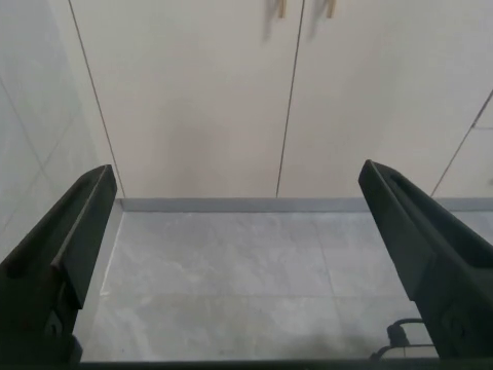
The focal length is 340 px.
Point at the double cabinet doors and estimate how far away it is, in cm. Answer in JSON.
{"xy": [287, 93], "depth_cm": 62.8}
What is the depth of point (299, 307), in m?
0.732
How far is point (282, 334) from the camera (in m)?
0.696
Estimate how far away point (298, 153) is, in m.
0.726
